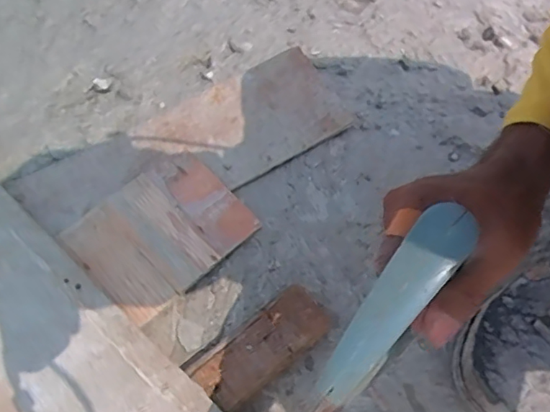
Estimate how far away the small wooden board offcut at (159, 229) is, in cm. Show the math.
Edge pixels: (94, 283), (217, 177)
Real span ≈ 16.3 cm
Apparent span = sqrt((217 - 94)^2 + (283 - 177)^2) = 162 px
Focal length ≈ 520 px
Depth = focal length * real span / apparent span = 520 * 16.3 / 162 = 52.3 cm
